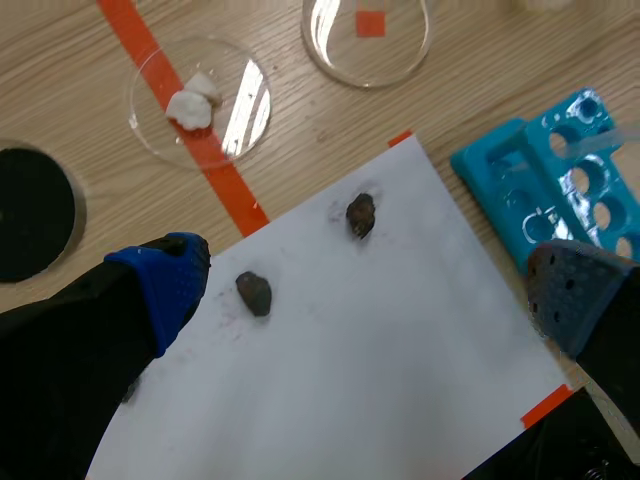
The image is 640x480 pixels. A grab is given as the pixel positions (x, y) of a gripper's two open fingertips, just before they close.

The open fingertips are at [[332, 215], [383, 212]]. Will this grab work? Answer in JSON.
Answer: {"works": true}

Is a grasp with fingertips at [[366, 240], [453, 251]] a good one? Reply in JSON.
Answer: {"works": false, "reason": "finger_hits_object"}

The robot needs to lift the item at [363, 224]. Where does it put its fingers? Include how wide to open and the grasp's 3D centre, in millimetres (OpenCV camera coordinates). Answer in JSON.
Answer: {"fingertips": [[329, 217], [386, 217]], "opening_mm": 38, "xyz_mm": [23, -20, 260]}

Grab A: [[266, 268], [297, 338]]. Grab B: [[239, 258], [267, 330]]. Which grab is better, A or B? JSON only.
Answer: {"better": "B", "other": "slips"}

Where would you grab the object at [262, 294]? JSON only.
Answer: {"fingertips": [[228, 307], [286, 278]]}

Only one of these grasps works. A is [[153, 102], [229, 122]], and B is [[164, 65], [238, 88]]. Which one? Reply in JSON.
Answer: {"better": "A", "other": "slips"}

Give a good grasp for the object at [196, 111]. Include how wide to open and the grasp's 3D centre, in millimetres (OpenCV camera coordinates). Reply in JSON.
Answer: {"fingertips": [[172, 91], [224, 123]], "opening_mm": 40, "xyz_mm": [-82, -91, 256]}

